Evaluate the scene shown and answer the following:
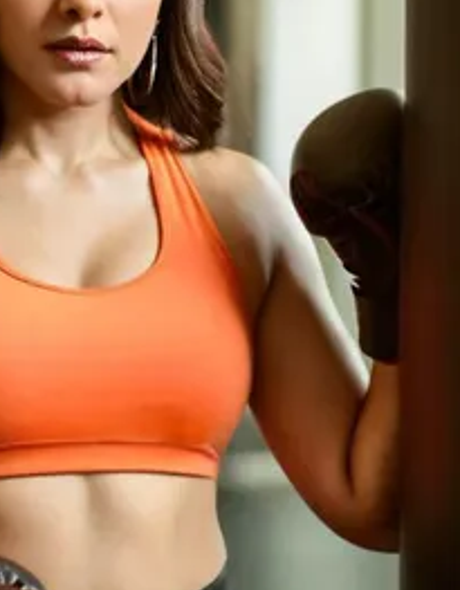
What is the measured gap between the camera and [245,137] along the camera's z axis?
3834 mm

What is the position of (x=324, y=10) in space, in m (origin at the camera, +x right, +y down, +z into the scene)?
(0.28, -0.84, 5.31)

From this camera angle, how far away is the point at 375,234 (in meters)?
1.49

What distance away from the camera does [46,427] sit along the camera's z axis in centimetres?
139

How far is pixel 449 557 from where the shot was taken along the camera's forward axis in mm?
1316

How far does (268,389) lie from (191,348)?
0.15m

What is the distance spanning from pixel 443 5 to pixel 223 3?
3665 mm

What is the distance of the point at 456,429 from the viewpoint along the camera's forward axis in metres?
1.30

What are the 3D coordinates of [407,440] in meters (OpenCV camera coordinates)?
(0.13, 0.11, 1.39)

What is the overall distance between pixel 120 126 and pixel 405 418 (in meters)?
0.36

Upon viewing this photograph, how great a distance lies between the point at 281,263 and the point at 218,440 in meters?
0.16

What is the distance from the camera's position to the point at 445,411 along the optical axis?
4.31 ft

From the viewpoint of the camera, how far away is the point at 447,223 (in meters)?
1.30

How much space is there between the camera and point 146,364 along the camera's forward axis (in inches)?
55.5

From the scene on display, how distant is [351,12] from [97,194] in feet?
12.7

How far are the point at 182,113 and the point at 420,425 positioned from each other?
1.25ft

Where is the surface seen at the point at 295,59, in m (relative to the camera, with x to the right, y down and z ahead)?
(0.19, -0.69, 5.28)

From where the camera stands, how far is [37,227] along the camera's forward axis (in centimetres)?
145
